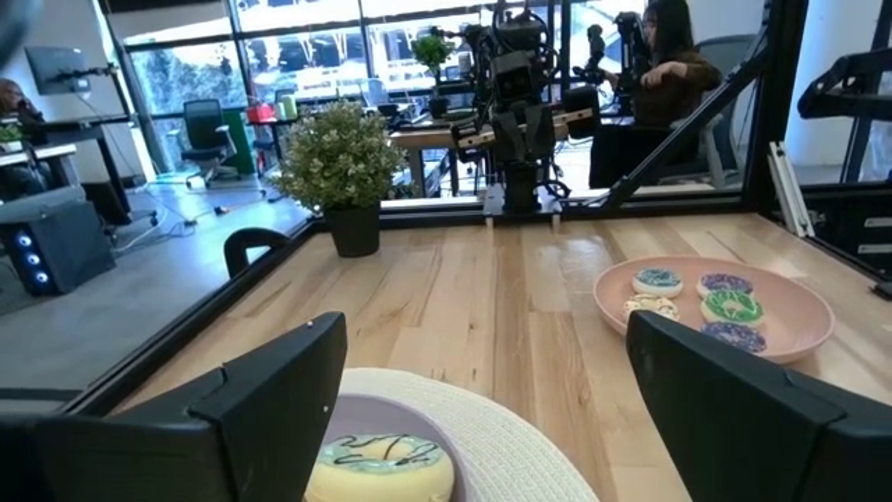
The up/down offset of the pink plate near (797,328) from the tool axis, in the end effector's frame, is 0.132 m down.
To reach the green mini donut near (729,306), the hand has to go right.
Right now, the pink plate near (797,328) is 0.395 m from the gripper tips.
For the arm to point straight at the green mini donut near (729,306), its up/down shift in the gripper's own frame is 0.124 m down.
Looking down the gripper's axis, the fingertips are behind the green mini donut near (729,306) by 0.267 m.
